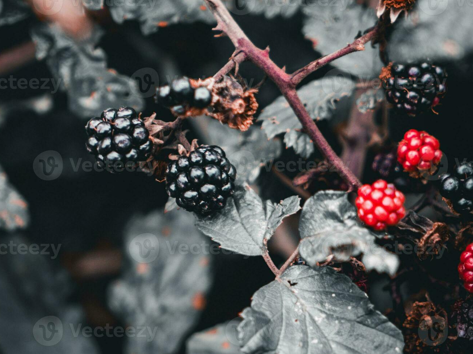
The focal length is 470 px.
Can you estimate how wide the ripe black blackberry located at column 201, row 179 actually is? Probably around 1.8 centimeters.
